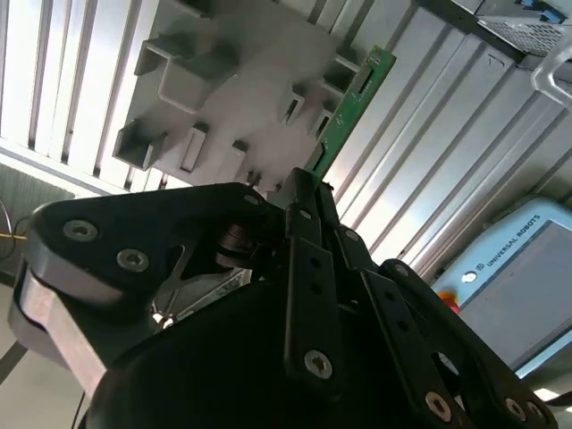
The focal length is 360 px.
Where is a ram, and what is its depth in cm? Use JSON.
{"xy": [346, 111], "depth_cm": 16.3}
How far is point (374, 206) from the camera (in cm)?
43.6
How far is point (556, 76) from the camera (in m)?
0.230
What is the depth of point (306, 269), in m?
0.091
